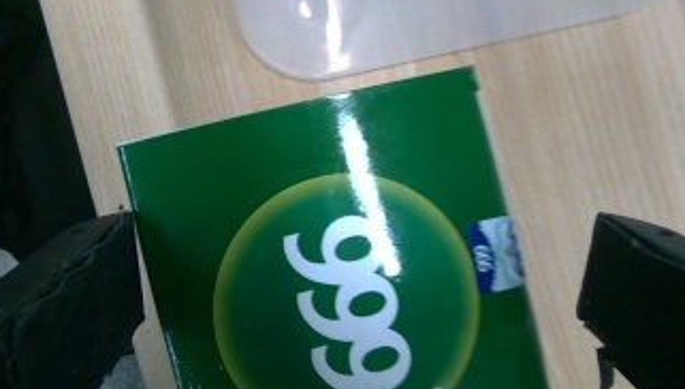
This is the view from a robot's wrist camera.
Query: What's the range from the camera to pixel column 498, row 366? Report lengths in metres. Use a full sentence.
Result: The distance from the camera to pixel column 498, row 366 is 0.098 m.
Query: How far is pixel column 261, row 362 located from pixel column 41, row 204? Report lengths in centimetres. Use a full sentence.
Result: The distance from pixel column 261, row 362 to pixel column 41, row 204 is 21.4 cm.
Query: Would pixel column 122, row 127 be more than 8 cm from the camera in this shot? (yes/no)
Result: Yes
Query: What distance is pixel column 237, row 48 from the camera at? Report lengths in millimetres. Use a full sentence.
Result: From the lens, pixel column 237, row 48 is about 174 mm away.
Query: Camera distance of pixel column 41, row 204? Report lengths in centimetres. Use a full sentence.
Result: In this image, the depth of pixel column 41, row 204 is roughly 24.3 cm.
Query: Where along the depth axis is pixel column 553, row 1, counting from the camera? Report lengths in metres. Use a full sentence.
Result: Relative to the camera, pixel column 553, row 1 sits at a depth of 0.192 m.
